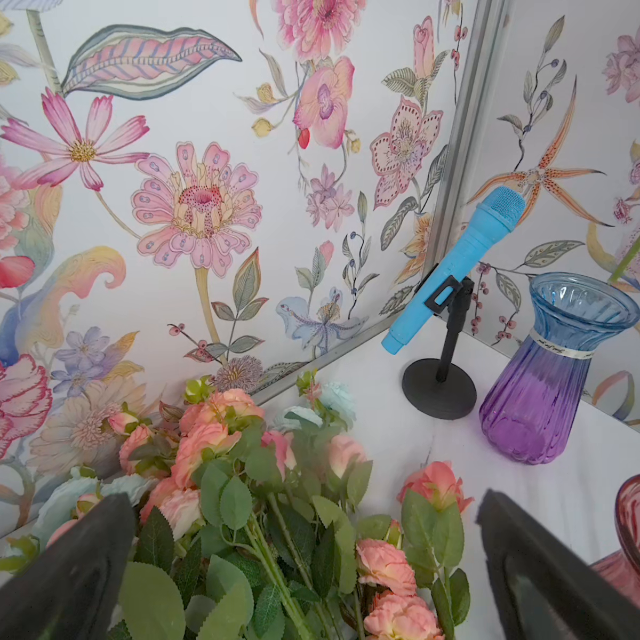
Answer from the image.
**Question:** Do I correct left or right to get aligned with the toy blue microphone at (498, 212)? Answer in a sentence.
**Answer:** To reach the toy blue microphone, the hand has to go right.

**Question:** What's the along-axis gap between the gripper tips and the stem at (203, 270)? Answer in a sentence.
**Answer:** Along the gripper's pointing direction, the stem at (203, 270) lies ahead of the fingertips by 35 cm.

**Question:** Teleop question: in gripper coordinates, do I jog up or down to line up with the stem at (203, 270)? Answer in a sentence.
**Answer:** In the gripper's own frame, pointing straight at the stem at (203, 270) requires the gripper to move down.

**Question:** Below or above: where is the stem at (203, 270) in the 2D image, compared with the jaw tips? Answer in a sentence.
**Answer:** In the 2D image, the stem at (203, 270) is above the jaw tips.

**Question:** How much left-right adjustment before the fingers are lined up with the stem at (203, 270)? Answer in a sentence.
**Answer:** In the left-right direction, the stem at (203, 270) is displaced from the claw by 12 cm to the left.

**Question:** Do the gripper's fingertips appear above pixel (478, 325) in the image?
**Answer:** No.

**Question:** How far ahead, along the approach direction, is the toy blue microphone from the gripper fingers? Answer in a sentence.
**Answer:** The along-axis distance from the fingertips to the toy blue microphone works out to 35 cm.

